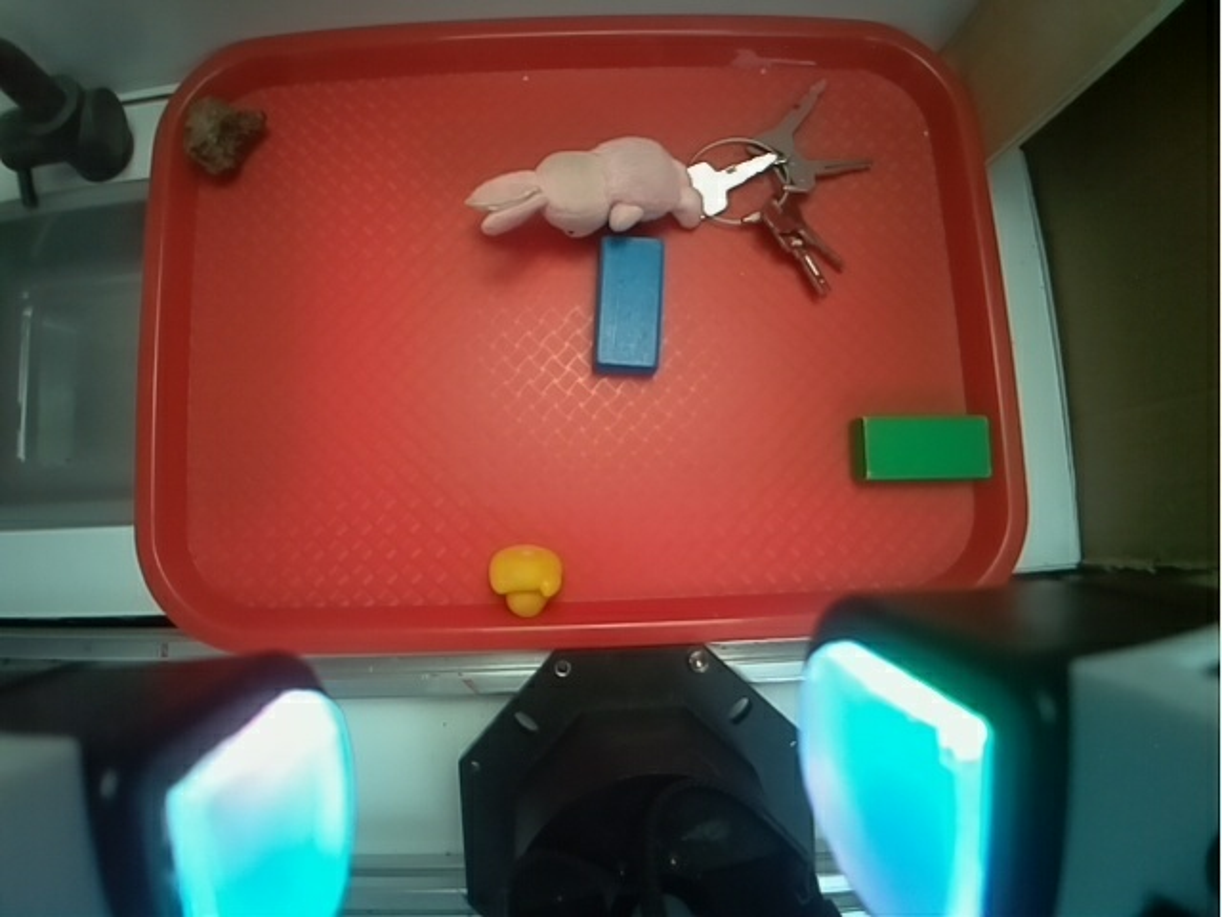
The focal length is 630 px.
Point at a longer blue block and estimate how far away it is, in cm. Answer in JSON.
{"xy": [631, 300], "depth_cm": 28.8}
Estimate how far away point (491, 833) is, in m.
0.259
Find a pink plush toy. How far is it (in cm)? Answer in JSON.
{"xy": [583, 190], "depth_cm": 26.7}
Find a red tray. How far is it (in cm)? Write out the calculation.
Location: (361, 381)
Opposite edges: (139, 349), (1006, 318)
Span in the image = √((1006 - 139)² + (349 - 318)²) = 868 px
Real span ≈ 41.0 cm
Distance = focal length · real span / span in the image = 630 · 41.0 / 868 = 29.8 cm
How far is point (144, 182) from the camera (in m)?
0.307
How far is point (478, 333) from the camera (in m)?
0.299
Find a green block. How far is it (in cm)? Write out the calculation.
Location: (921, 446)
Opposite edges: (922, 415), (922, 482)
Span in the image = 482 - 415 = 67 px
Real span ≈ 3.1 cm
Distance = focal length · real span / span in the image = 630 · 3.1 / 67 = 29.1 cm
